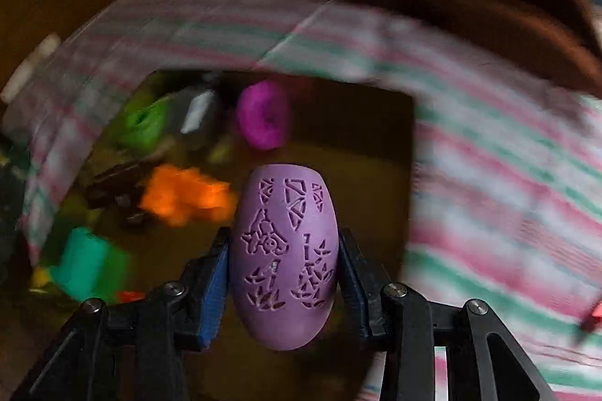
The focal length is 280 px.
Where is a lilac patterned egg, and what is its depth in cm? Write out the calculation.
Location: (284, 242)
Endpoints: (229, 253), (336, 260)
Size in the image = sqrt((336 - 229)^2 + (260 - 253)^2) = 107 px
Physical size: about 3.9 cm
Distance from the camera = focal length * physical size / size in the image = 280 * 3.9 / 107 = 10.2 cm
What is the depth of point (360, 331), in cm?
6.7
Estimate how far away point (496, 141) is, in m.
0.222
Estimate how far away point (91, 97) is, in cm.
38.4
